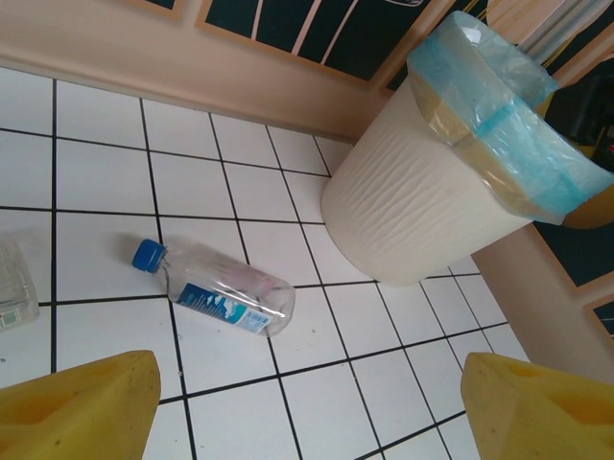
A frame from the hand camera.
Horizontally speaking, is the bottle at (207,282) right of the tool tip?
nope

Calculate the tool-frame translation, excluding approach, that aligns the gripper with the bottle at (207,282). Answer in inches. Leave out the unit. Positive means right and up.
[-4.0, -5.6]

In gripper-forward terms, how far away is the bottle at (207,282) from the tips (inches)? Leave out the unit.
9.9

